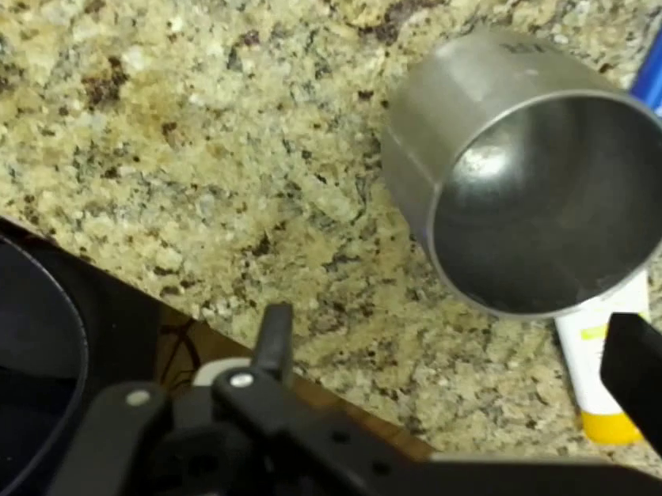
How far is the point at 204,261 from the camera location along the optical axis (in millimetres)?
303

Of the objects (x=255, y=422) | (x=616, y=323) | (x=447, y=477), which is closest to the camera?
(x=447, y=477)

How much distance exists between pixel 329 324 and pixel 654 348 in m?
0.209

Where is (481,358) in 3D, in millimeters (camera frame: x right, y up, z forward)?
(90, -66, 344)

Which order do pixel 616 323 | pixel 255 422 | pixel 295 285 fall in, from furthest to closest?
pixel 295 285 → pixel 616 323 → pixel 255 422

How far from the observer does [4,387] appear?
47.7 centimetres

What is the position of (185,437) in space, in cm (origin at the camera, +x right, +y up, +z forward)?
(-2.7, -3.6, 10.9)

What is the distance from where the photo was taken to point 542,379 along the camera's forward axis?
35.6 centimetres

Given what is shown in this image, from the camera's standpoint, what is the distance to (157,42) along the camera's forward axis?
0.251 metres

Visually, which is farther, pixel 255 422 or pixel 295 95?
pixel 295 95

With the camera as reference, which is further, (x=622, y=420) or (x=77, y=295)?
(x=77, y=295)

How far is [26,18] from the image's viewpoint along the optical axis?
0.245m

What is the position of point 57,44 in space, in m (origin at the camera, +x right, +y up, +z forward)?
(-0.115, 0.085, 0.250)

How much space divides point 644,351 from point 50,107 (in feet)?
0.822

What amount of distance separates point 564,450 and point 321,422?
35.1 centimetres

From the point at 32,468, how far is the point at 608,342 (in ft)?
1.477

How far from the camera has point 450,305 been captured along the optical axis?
324 millimetres

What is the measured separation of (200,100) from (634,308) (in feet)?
0.811

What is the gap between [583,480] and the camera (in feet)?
0.291

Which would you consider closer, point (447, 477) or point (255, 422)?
point (447, 477)

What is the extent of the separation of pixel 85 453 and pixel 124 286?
0.368m

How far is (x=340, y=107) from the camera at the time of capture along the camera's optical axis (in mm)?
268

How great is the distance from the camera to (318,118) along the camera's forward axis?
0.270 metres
